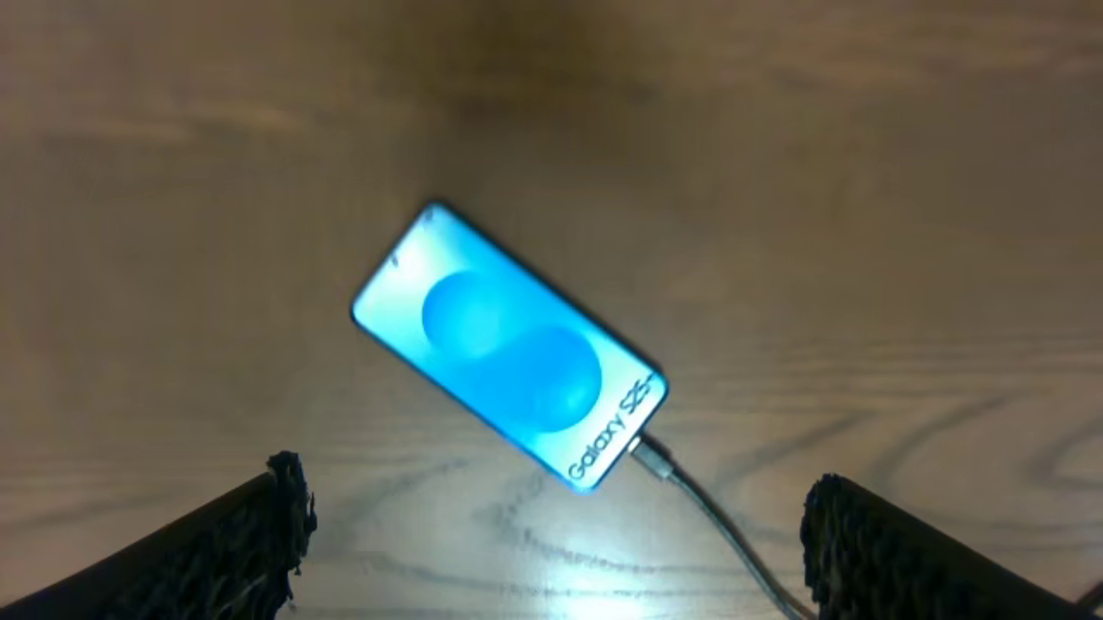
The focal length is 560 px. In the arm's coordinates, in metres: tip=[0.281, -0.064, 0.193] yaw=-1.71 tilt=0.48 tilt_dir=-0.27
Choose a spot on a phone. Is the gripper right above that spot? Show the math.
Phone: at (473, 319)
Spot straight below the gripper: (526, 385)
Offset right in the picture ≈ -0.028 m
Offset up in the picture ≈ 0.033 m
Picture right, in the arm's axes = (cos(yaw), sin(yaw)) = (cos(-1.71), sin(-1.71)) = (-0.139, -0.990)
Picture up, in the arm's axes = (-sin(yaw), cos(yaw)) = (0.990, -0.139)
Move = offset right × picture right + offset up × picture up = -0.028 × (-0.139, -0.990) + 0.033 × (0.990, -0.139) = (0.037, 0.023) m
Goal = tip + move = (0.281, -0.064) + (0.037, 0.023) = (0.318, -0.041) m
Length of the move = √(0.037² + 0.023²) = 0.044 m
Lined up (within 0.02 m)? 0.044 ≥ 0.02, so no
